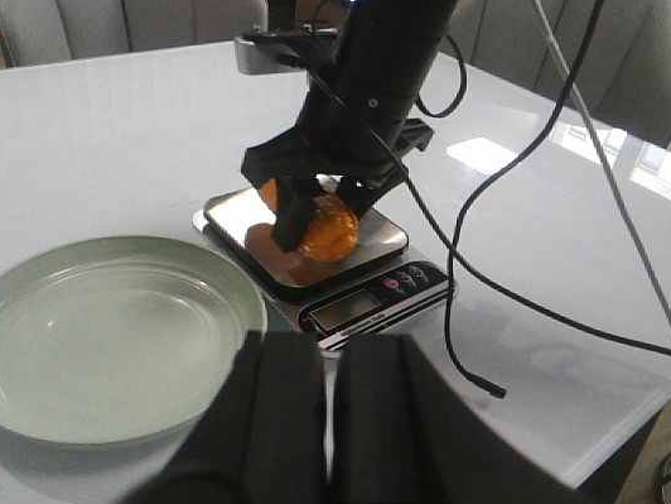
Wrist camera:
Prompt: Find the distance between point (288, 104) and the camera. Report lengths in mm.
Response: ~823 millimetres

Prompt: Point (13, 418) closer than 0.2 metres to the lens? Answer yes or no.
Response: No

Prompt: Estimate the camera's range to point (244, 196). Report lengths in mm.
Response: ~547 millimetres

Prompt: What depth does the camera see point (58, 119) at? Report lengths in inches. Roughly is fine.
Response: ~28 inches

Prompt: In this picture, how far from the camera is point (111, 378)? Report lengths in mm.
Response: ~408 millimetres

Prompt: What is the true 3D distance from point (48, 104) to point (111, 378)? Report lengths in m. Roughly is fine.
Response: ~0.47 metres

